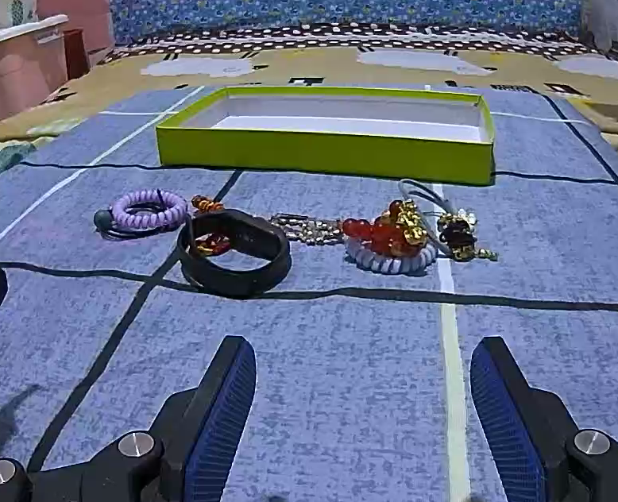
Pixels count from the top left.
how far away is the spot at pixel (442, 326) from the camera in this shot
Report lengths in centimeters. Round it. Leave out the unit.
22
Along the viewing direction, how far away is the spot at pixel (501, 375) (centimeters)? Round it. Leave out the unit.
10
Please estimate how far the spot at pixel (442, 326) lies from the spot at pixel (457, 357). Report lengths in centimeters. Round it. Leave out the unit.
2
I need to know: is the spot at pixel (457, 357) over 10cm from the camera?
yep
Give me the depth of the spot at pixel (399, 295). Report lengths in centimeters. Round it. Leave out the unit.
24
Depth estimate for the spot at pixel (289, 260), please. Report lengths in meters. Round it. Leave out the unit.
0.27
